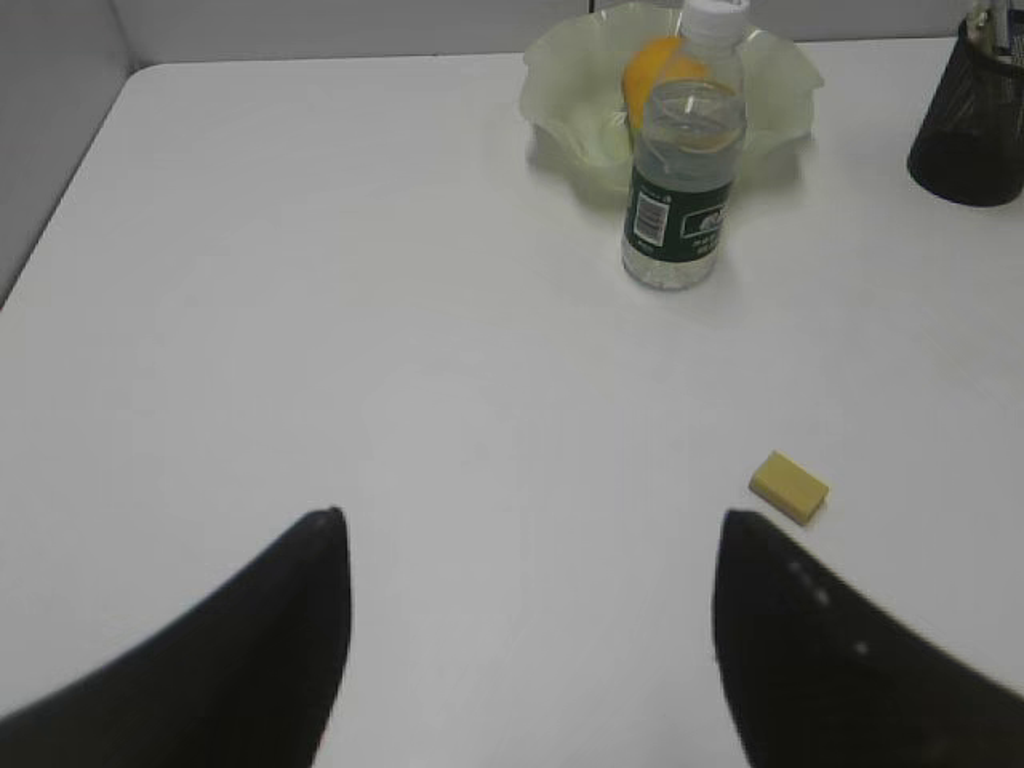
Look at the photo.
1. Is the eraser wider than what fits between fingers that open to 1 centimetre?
Yes
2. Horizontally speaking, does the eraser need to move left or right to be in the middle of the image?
left
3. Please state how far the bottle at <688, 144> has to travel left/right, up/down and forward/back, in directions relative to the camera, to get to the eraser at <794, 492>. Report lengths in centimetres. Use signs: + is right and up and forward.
[4.2, -17.6, -3.6]
